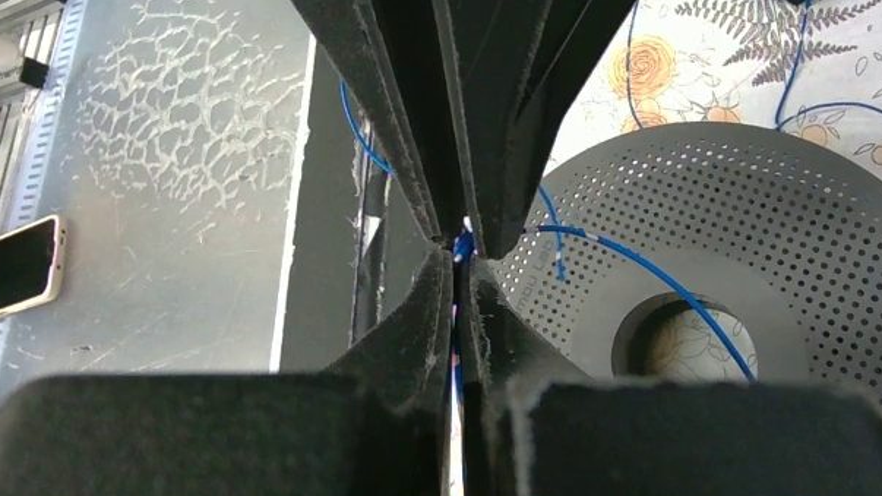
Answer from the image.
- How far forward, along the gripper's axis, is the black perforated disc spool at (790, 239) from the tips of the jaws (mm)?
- 60 mm
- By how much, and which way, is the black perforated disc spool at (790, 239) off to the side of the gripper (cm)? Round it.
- 13 cm to the right
